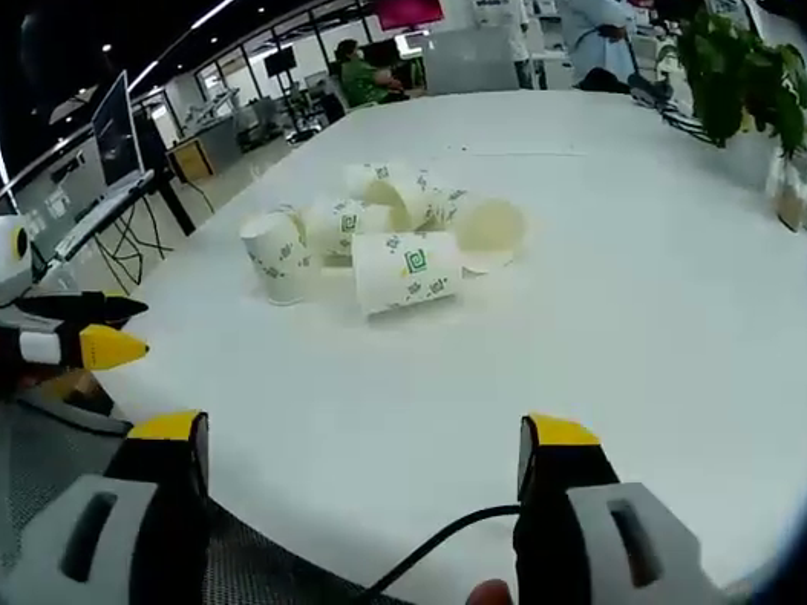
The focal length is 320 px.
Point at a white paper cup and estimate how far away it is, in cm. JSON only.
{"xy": [401, 268], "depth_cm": 24.6}
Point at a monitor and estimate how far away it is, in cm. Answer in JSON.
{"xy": [409, 8], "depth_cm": 212.2}
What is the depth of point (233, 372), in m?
0.275
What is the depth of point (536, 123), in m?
0.585
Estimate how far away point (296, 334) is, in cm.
29.5
